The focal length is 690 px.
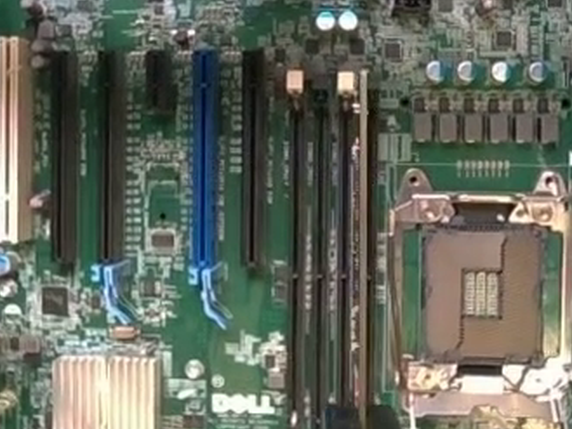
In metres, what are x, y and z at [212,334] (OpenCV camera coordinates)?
(-0.031, 0.052, 0.302)

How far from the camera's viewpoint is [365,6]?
284 mm

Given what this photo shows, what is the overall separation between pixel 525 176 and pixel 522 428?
107 mm

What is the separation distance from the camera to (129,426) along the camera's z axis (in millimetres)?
302

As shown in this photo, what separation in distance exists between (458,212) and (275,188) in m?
0.078

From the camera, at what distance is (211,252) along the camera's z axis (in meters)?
0.291

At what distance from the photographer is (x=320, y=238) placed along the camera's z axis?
0.292 metres

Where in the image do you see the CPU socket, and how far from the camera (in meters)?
(482, 289), 0.288 meters

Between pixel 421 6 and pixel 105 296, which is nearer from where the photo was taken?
pixel 421 6

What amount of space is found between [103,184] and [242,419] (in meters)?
0.118

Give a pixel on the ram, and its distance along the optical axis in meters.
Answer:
(359,245), 0.284 meters

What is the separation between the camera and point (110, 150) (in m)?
0.292

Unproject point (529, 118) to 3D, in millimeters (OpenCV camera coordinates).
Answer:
(100, -39, 276)

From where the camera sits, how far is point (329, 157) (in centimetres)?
29.0

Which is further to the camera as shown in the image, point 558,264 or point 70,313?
point 70,313

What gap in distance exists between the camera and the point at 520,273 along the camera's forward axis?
287 mm

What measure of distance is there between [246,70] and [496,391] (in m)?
0.169

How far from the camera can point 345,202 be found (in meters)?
0.290
